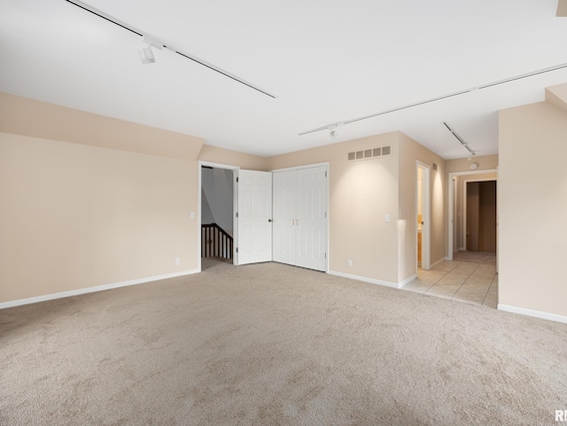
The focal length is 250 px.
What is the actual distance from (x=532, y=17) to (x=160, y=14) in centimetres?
257

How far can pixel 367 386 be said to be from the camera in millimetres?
1833

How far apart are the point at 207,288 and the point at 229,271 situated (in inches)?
44.2

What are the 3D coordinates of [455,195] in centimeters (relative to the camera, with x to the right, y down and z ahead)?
(507, -53, 738)

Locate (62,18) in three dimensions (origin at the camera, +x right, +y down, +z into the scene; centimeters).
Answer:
(-157, -138, 179)

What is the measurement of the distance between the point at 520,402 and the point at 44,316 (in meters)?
4.67

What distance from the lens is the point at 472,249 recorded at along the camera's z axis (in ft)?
26.5

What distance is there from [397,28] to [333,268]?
13.2ft

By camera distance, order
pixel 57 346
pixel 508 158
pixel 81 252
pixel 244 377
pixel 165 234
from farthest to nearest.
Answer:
pixel 165 234, pixel 81 252, pixel 508 158, pixel 57 346, pixel 244 377

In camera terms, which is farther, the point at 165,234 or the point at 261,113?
the point at 165,234

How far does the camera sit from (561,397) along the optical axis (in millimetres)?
1725

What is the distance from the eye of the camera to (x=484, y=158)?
6.00 meters

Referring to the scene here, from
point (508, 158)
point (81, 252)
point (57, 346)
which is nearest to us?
point (57, 346)

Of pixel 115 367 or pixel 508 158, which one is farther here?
pixel 508 158

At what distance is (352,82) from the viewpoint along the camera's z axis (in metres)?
2.65

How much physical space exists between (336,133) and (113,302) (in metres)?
4.31

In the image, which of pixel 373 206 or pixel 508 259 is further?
pixel 373 206

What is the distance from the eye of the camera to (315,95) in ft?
9.76

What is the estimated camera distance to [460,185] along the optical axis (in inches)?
303

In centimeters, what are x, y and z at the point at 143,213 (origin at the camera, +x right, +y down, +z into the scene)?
(-251, 0, 454)

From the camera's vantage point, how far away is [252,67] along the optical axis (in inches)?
94.2

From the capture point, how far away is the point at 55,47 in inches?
82.7

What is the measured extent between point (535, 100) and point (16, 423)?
549 centimetres
